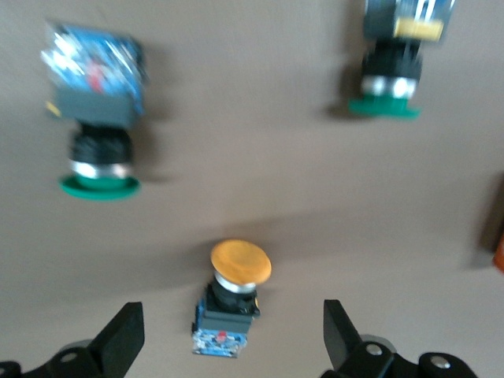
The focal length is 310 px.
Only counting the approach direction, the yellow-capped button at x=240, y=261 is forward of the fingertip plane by 26 mm.
